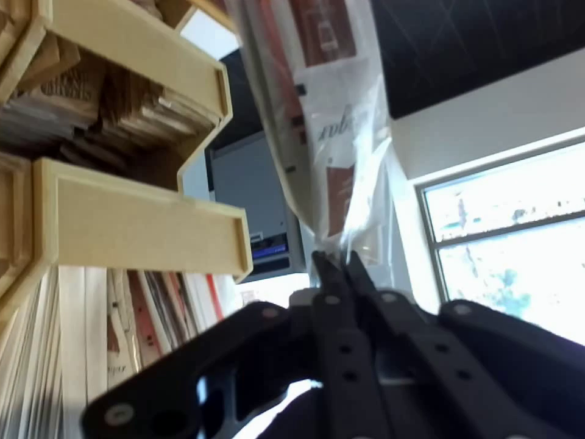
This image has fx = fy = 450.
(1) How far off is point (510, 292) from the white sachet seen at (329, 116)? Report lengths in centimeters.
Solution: I'd say 260.3 centimeters.
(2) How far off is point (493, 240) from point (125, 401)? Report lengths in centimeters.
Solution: I'd say 264.6 centimeters.
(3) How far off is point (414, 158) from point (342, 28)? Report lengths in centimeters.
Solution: I'd say 243.9 centimeters.
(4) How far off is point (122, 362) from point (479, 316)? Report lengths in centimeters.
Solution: I'd say 21.9 centimeters.
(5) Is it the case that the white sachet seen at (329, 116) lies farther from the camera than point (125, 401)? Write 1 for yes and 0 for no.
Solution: 1
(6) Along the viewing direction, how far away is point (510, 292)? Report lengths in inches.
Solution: 96.1 inches or so.
